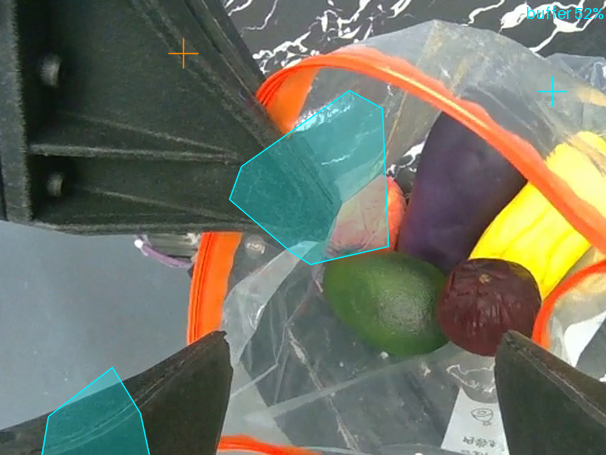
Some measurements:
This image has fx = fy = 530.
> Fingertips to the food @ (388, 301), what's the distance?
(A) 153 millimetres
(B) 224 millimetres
(A)
